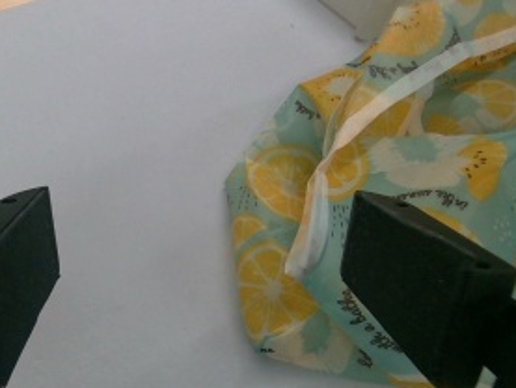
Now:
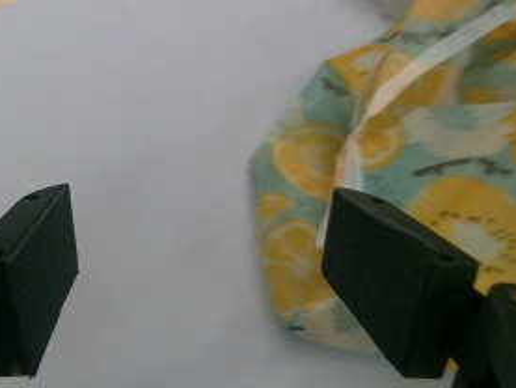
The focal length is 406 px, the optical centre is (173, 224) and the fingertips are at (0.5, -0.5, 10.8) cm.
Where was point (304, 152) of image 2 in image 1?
[277, 173]
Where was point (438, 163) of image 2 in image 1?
[400, 194]
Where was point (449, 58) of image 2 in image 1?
[414, 92]
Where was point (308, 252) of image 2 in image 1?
[279, 275]
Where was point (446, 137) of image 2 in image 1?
[408, 167]
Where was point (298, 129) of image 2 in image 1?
[272, 151]
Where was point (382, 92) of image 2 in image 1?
[350, 124]
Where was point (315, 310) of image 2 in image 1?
[285, 333]
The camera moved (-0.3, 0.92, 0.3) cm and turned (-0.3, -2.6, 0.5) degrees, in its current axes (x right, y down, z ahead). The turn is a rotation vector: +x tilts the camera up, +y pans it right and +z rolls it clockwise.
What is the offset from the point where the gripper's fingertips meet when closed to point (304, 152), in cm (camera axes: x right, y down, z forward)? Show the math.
Match in image 1: (277, 173)
Lens distortion: small
Corrected for the turn = (277, 173) rotated by (0.3, 2.6, -0.5) degrees = (296, 169)
Shift in y = 169 - 152 = 17 px
Pixels from centre = 169 - 224 = -55 px
Depth = (focal length * move down - pixels from centre * move ahead) / shift = (406 * 0.92 - (-55) * 0.3) / 17 = (373.52 - (-16.5)) / 17 = 390.02 / 17 = 22.9 cm
Right of the camera = (x - centre x) * depth / focal length = (304 - 173) * 22.9 / 406 = 7.4 cm
Down from the camera = (y - centre y) * depth / focal length = (152 - 224) * 22.9 / 406 = -4.1 cm
Offset = (right, down, depth) - fingertips = (7.4, -4.1, 22.9) - (0.5, -0.5, 10.8) = (6.9, -3.6, 12.1) cm
Between the fingers? no
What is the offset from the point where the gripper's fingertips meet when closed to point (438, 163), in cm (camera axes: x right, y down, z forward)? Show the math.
Match in image 1: (400, 194)
Lens distortion: small
Corrected for the turn = (400, 194) rotated by (0.3, 2.6, -0.5) degrees = (425, 189)
Shift in y = 189 - 163 = 26 px
Pixels from centre = 189 - 224 = -35 px
Depth = (focal length * move down - pixels from centre * move ahead) / shift = (406 * 0.92 - (-35) * 0.3) / 26 = (373.52 - (-10.5)) / 26 = 384.02 / 26 = 14.8 cm
Right of the camera = (x - centre x) * depth / focal length = (438 - 173) * 14.8 / 406 = 9.7 cm
Down from the camera = (y - centre y) * depth / focal length = (163 - 224) * 14.8 / 406 = -2.2 cm
Offset = (right, down, depth) - fingertips = (9.7, -2.2, 14.8) - (0.5, -0.5, 10.8) = (9.2, -1.7, 4.0) cm
Between the fingers? no
